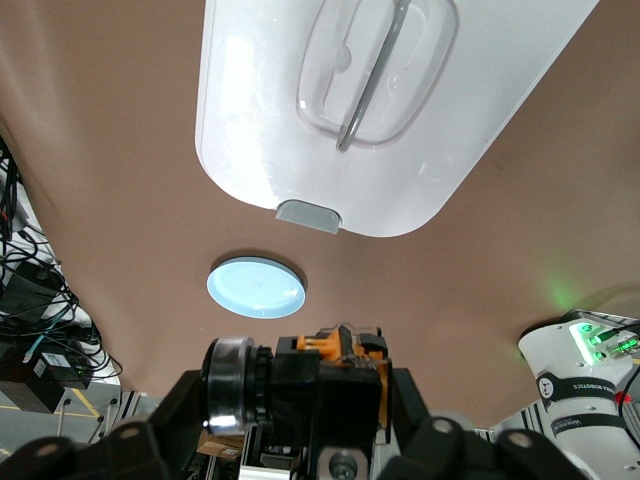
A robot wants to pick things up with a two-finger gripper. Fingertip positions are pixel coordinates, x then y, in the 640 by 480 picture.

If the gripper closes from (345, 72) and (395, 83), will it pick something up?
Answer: No

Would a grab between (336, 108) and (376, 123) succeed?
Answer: Yes

